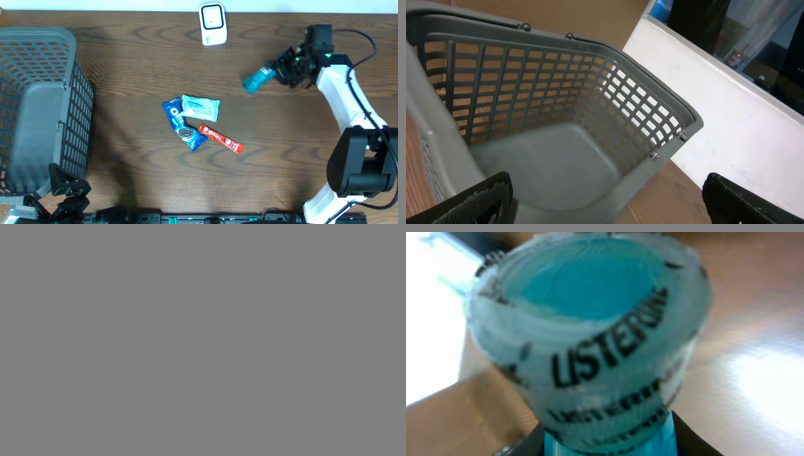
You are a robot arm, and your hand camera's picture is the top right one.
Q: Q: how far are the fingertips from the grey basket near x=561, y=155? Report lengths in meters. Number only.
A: 0.410
